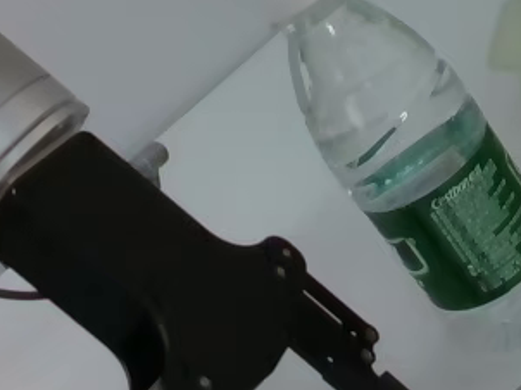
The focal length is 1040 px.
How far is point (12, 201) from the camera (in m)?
0.314
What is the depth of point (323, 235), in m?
0.587
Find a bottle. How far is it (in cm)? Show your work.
Position in the image: (395, 123)
Endpoints: (347, 188), (471, 99)
Size in pixels = √((471 − 347)² + (188 − 99)²) = 153 px
True size ≈ 5.7 cm
Depth = focal length × true size ÷ size in pixels = 1040 × 5.7 ÷ 153 = 38.7 cm
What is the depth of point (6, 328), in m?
0.744
